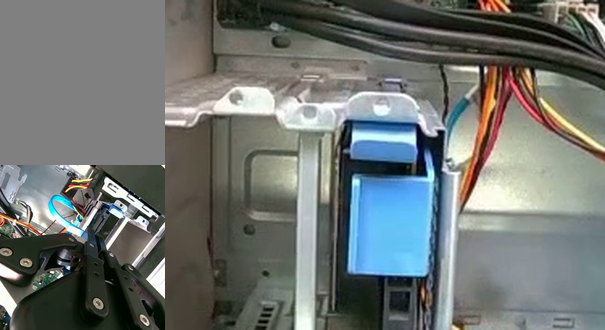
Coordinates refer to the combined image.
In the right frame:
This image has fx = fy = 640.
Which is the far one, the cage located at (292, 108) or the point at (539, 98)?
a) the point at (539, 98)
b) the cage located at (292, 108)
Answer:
a)
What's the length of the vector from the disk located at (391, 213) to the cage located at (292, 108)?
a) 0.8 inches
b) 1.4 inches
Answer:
b)
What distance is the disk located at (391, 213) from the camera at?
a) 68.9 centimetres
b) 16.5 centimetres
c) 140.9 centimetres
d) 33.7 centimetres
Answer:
b)
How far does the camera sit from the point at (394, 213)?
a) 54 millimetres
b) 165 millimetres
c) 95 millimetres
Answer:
b)
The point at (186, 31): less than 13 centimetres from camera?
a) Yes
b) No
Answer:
b)
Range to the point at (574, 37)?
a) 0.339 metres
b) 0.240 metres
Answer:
b)
